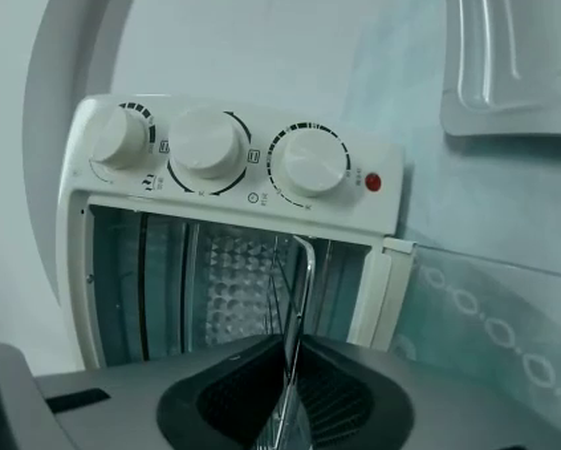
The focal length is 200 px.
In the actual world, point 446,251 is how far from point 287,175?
4.4 inches

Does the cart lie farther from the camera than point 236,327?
No cart in view

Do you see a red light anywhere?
Yep

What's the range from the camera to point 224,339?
14.0 inches

